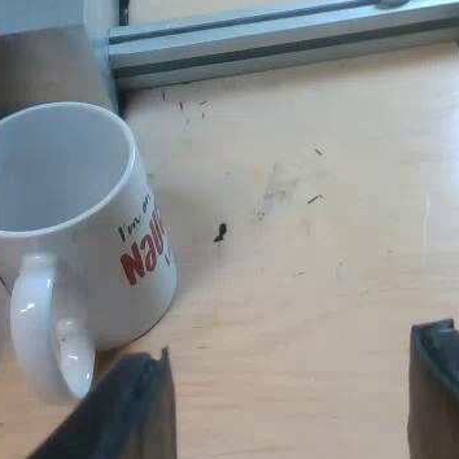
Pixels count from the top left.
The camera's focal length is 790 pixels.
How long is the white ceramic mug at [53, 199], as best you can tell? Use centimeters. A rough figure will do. 12 cm
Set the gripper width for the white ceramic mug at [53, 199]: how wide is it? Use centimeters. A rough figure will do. 8 cm
